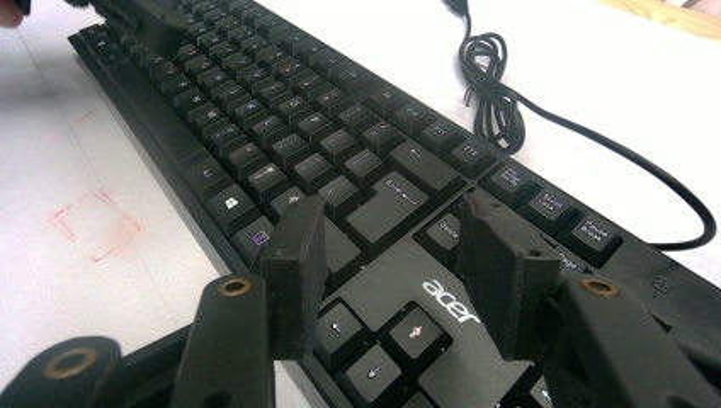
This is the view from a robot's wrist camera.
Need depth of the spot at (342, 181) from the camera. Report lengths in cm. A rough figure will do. 16 centimetres
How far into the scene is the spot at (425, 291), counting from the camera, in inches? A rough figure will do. 5 inches
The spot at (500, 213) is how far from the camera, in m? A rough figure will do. 0.09 metres
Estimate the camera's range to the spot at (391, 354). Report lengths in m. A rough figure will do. 0.12 metres
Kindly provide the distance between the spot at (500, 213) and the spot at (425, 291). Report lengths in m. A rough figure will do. 0.06 metres
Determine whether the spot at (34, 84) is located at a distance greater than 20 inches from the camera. no
